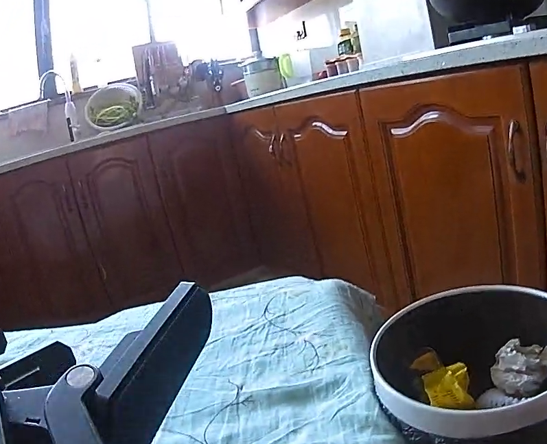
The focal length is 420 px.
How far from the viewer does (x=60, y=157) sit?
4.920ft

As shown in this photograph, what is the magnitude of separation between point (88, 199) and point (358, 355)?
1435 millimetres

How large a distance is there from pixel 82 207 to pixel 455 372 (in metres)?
1.543

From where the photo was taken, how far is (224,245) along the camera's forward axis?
6.038 feet

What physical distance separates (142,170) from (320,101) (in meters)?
0.862

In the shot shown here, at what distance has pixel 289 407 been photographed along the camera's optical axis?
376mm

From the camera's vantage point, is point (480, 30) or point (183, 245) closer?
point (480, 30)

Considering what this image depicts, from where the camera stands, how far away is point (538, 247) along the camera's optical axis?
64.6 centimetres

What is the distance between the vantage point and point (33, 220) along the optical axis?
1483mm

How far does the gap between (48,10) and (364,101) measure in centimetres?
202.6

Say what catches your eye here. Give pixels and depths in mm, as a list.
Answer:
- bin [472, 425]: 259 mm
- yellow wrapper [445, 383]: 331 mm
- crumpled paper ball [524, 366]: 345 mm

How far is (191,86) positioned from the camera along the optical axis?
203.0cm

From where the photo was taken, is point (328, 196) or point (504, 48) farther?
point (328, 196)

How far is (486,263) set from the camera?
77.8cm

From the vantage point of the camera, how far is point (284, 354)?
46.4cm

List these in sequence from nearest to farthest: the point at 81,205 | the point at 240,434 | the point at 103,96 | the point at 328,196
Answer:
the point at 240,434, the point at 328,196, the point at 81,205, the point at 103,96

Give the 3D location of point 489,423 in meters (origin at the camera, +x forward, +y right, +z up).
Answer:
(0.253, 0.143, -0.153)

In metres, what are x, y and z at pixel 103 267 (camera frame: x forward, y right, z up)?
(1.630, -0.701, -0.199)
